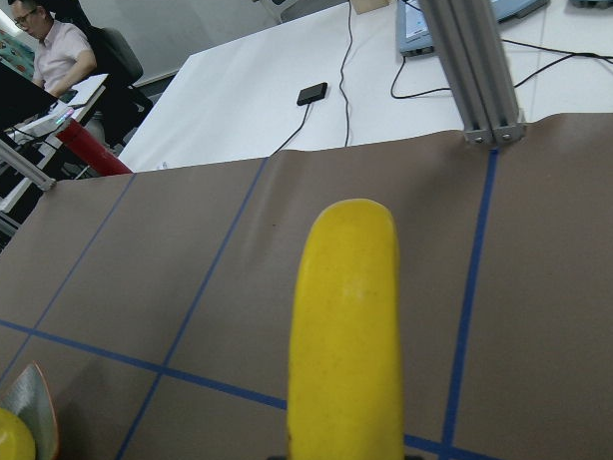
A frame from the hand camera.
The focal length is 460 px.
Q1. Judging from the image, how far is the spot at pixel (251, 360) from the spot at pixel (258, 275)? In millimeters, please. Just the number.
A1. 128

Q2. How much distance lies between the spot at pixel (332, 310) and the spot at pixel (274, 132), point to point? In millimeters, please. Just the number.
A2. 968

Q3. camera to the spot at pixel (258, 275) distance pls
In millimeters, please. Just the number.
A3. 656

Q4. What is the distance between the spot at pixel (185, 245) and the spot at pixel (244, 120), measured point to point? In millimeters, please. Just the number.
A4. 504

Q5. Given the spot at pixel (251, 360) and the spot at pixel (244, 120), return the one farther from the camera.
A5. spot at pixel (244, 120)

